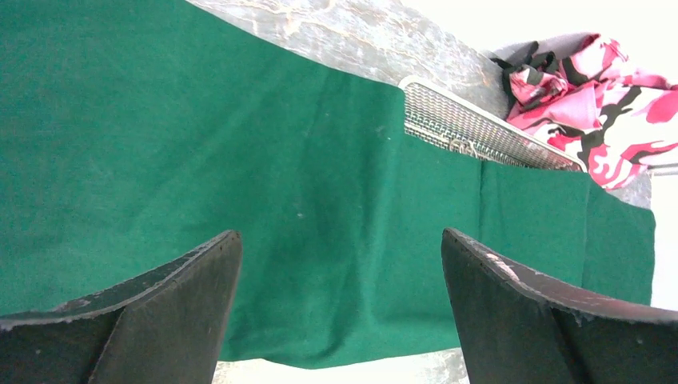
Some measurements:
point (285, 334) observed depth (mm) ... 314
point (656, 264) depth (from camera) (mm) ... 740
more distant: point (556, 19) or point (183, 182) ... point (556, 19)
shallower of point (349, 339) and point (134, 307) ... point (134, 307)
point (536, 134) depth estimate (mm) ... 519
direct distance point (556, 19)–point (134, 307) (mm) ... 552
